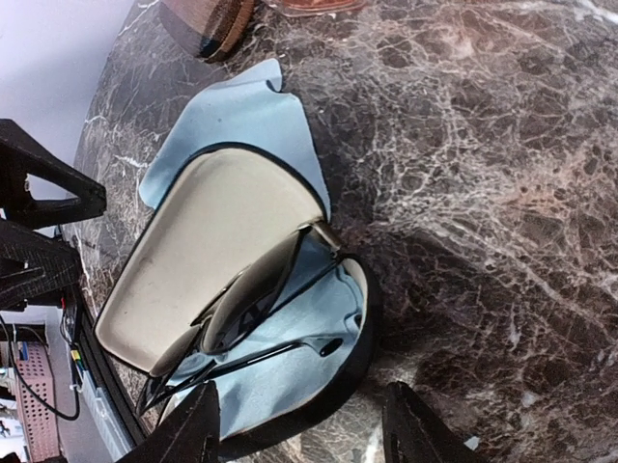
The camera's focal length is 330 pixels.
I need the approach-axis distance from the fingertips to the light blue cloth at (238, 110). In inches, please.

Still 4.6 in.

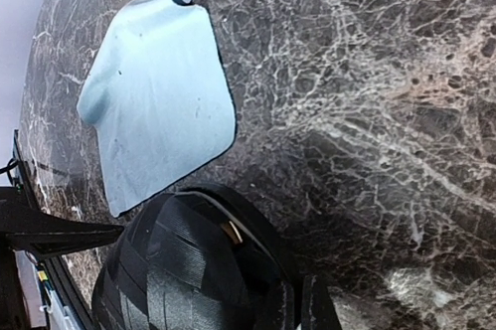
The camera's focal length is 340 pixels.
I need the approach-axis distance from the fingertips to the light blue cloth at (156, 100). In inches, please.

Still 3.9 in.

